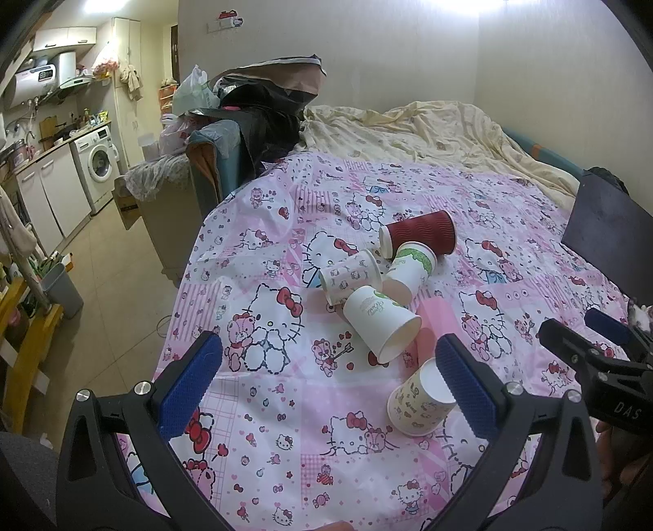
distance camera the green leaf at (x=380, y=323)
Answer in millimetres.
265
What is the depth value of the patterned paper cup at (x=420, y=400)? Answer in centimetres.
19.1
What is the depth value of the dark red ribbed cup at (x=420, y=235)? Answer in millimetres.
404
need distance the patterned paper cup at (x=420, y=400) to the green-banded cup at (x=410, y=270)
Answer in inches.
7.6
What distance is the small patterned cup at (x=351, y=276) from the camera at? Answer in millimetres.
324
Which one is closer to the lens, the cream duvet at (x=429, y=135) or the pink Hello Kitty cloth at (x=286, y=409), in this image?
pink Hello Kitty cloth
